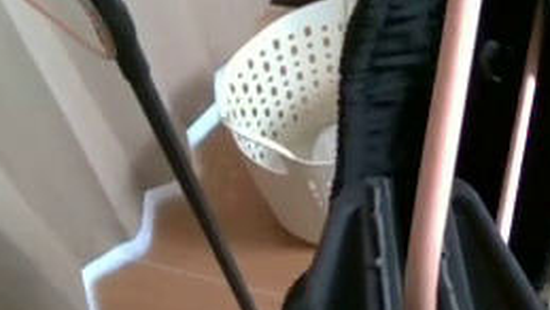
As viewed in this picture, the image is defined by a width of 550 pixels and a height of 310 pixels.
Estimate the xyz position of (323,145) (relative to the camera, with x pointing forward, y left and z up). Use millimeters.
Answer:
(1534, -110, 18)

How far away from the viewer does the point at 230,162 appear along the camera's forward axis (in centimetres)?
162.2

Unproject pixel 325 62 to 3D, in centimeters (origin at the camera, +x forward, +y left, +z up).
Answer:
(147.7, -11.0, 18.9)

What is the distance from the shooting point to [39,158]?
1237 millimetres

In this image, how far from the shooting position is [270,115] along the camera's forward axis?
1.483 meters

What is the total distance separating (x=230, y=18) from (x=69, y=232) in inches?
26.93

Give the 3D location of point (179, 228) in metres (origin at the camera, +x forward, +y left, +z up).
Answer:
(1.541, 0.205, -0.164)

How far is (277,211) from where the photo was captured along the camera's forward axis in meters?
1.362

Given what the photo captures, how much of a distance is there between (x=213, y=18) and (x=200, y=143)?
0.291 m

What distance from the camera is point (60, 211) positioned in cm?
131.6

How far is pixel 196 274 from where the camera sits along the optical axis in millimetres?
1449

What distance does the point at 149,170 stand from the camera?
60.19 inches

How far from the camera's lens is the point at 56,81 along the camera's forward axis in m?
1.232

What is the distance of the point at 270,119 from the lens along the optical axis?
1486 mm
